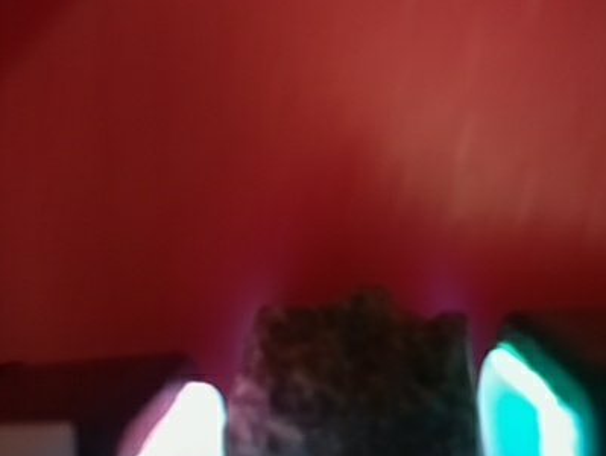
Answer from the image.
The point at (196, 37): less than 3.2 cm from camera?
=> Nope
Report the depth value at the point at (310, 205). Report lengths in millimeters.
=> 71 mm
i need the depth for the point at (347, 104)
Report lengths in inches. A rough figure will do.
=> 3 in
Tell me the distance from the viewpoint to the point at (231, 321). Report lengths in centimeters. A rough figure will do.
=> 7 cm
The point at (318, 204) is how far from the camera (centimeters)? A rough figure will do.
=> 7 cm
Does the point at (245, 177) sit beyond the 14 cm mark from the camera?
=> Nope
